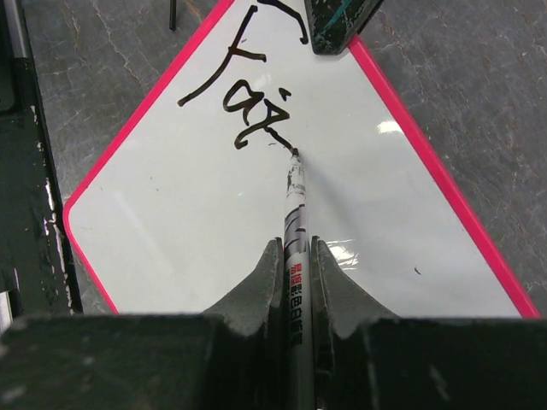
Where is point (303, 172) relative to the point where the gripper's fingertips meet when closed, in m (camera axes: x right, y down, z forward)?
(0.004, -0.032, 0.024)

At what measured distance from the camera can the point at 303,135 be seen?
18.0 cm

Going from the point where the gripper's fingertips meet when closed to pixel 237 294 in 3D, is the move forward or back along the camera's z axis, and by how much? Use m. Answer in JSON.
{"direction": "back", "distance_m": 0.058}

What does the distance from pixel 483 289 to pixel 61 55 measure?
1.318ft

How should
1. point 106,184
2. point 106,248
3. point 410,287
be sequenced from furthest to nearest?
1. point 106,248
2. point 106,184
3. point 410,287

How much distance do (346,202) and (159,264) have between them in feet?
0.505

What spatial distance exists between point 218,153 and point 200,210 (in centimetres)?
4.1

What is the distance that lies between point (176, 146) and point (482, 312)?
0.611 feet

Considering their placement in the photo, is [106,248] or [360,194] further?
[106,248]

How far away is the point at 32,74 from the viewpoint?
0.361 meters

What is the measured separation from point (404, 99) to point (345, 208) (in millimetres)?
249

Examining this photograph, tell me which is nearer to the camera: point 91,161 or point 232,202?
point 232,202

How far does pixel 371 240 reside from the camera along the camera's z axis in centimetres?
17.4

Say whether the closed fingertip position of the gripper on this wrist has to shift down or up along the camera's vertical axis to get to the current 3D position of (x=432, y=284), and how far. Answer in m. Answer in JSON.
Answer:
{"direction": "down", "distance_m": 0.019}

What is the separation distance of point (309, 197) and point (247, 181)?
3.9cm

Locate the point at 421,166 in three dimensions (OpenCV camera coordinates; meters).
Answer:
(0.064, -0.017, 0.154)

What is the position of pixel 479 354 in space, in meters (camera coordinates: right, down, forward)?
(0.018, 0.013, 0.031)

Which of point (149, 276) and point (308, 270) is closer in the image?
point (308, 270)

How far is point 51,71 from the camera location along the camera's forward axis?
363 millimetres

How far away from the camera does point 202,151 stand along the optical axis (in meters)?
0.217

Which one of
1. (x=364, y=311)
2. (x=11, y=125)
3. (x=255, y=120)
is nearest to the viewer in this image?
(x=364, y=311)

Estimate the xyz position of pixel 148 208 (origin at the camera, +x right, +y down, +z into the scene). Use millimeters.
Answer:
(-84, 3, 258)

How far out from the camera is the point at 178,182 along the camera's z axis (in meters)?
0.235

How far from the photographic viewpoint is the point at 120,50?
367 millimetres

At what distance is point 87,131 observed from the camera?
0.356 m

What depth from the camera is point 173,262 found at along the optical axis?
260 millimetres

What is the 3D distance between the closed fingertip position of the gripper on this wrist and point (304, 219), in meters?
0.011
